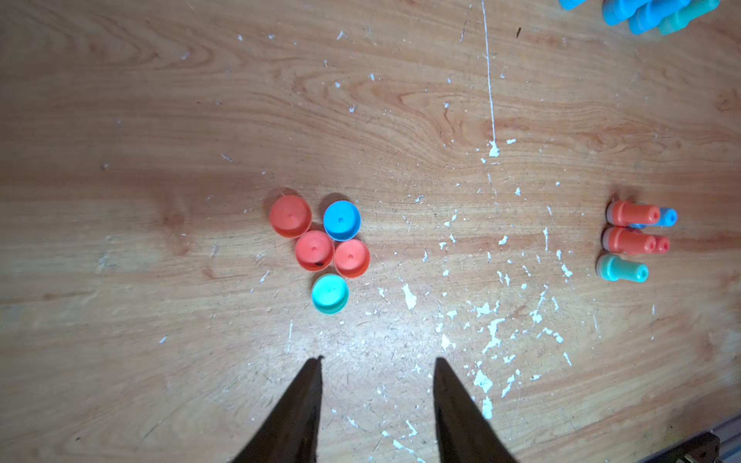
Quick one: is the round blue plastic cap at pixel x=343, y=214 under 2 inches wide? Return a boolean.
True
